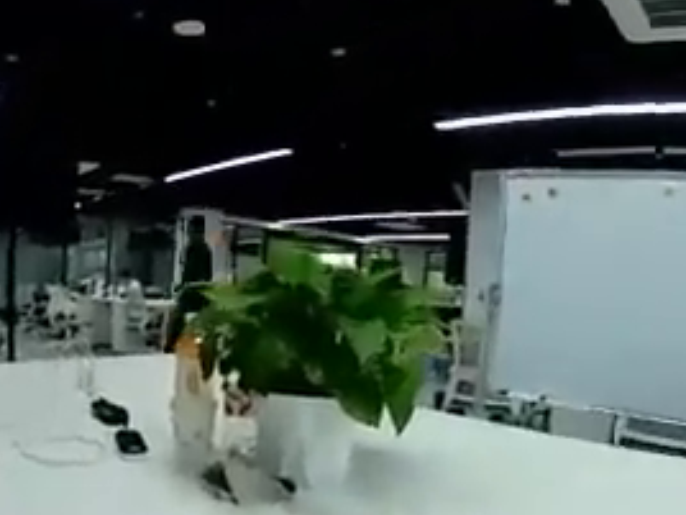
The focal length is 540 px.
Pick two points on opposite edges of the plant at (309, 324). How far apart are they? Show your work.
Physical span ≈ 32.3 cm
Endpoints: (208, 296), (422, 355)
Span in the image = √((422 − 208)² + (355 − 296)²) = 222 px
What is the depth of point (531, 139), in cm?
462.0
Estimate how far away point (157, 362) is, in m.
1.774
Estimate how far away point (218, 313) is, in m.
0.780
